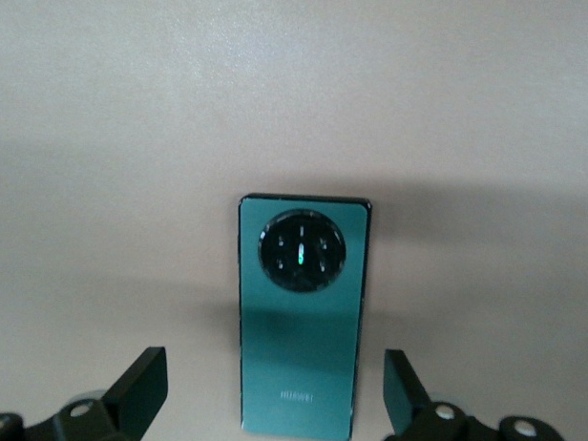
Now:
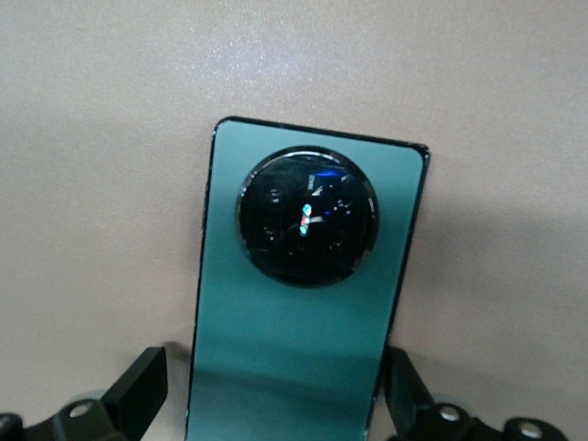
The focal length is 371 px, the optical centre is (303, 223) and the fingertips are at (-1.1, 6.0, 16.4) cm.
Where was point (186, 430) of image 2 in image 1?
[241, 388]
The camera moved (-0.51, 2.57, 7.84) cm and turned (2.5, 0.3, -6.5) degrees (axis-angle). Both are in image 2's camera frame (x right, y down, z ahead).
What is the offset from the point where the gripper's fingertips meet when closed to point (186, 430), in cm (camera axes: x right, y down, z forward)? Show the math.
In image 1: (241, 388)
Lens distortion: small
Corrected for the turn = (241, 388) rotated by (-2.5, -0.3, 6.5) degrees = (218, 399)
Shift in x = 218 − 186 = 32 px
Pixels from centre = 218 − 303 = -85 px
Depth = (focal length × move right − pixels from centre × move ahead) ÷ shift = (371 × (-0.51) − (-85) × 7.84) ÷ 32 = (-189.21 − (-666.4)) ÷ 32 = 477.19 ÷ 32 = 14.9 cm
Right of the camera = (x − centre x) × depth ÷ focal length = (186 − 303) × 14.9 ÷ 371 = -4.7 cm
Down from the camera = (y − centre y) × depth ÷ focal length = (430 − 223) × 14.9 ÷ 371 = 8.3 cm
Offset = (right, down, depth) − fingertips = (-4.7, 8.3, 14.9) − (-1.1, 6.0, 16.4) = (-3.6, 2.3, -1.5) cm
Between the fingers? no
